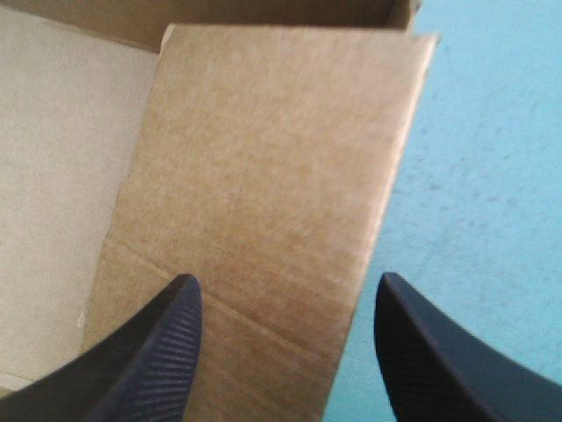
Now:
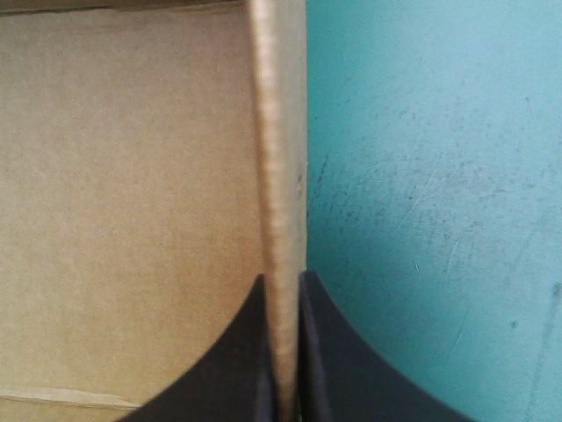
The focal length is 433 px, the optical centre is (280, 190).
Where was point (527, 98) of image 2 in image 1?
[442, 52]
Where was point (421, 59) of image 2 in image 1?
out of view
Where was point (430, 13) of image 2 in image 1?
out of view
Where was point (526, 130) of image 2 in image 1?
[436, 102]
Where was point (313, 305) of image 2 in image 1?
on the gripper
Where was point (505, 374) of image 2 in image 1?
out of view
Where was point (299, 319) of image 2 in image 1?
on the gripper
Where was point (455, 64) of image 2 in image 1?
out of view
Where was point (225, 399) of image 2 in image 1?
on the gripper
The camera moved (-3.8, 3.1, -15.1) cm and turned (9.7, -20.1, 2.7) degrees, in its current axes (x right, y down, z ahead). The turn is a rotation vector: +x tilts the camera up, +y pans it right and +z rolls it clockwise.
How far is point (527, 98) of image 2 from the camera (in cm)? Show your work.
Same point in image 1: (442, 52)
Lens distortion: small
Corrected for the turn = (442, 52) rotated by (-9.7, 20.1, -2.7) degrees = (631, 96)
Shift in x = 631 - 527 = 104 px
Pixels from centre = 631 - 280 = 351 px
Depth = (focal length * move right - pixels from centre * move ahead) / shift = (433 * (-3.8) - 351 * (-15.1)) / 104 = (-1645.4 - (-5300.1)) / 104 = 3654.7 / 104 = 35.1 cm
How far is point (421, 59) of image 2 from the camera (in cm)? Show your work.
Same point in image 1: out of view, so can't triangulate
Depth by eye ≈ 38.1 cm
